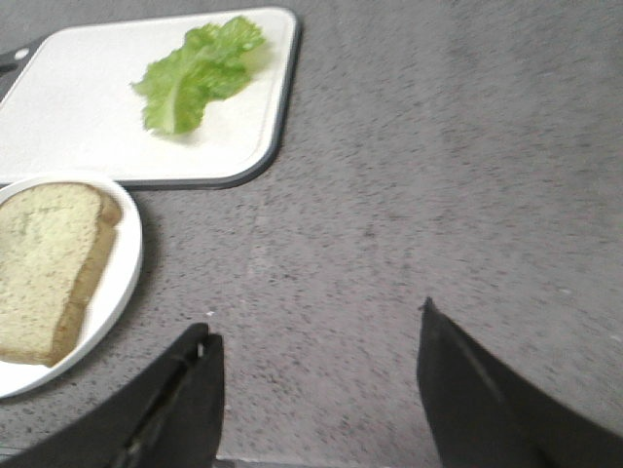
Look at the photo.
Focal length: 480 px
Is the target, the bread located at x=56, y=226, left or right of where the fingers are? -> left
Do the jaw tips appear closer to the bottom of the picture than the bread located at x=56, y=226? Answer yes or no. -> yes
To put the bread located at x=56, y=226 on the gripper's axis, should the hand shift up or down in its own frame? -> down
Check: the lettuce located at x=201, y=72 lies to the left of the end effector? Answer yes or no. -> yes
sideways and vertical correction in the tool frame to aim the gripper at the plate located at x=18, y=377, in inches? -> left by 7.5 in; down by 5.1 in
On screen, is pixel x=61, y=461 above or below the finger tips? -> below
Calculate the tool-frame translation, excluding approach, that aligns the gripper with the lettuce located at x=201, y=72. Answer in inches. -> left by 4.1 in; up by 1.8 in
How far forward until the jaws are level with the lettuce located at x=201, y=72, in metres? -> 0.361 m
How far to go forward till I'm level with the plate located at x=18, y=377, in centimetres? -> 15.5 cm
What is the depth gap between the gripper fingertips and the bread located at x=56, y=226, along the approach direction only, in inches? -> 9.2 in
